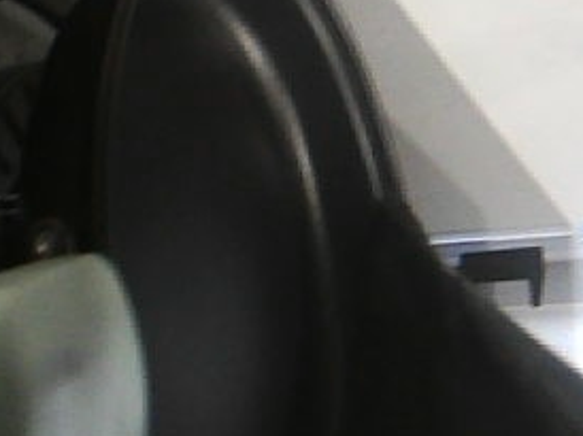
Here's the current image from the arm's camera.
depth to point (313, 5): 27.1 cm
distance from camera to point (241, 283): 26.4 cm
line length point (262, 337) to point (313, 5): 8.6 cm
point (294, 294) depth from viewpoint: 28.9 cm
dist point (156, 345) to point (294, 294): 7.2 cm
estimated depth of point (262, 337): 27.2 cm
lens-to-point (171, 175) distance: 23.6 cm
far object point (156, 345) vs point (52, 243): point (156, 345)
